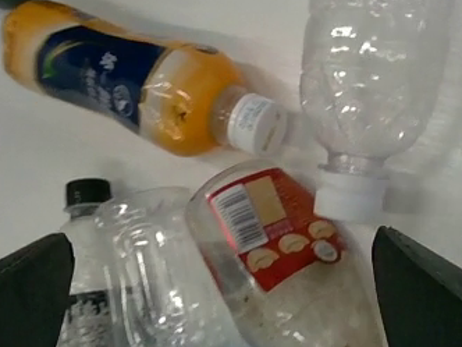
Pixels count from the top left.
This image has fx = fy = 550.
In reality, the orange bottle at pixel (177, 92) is 51mm wide.
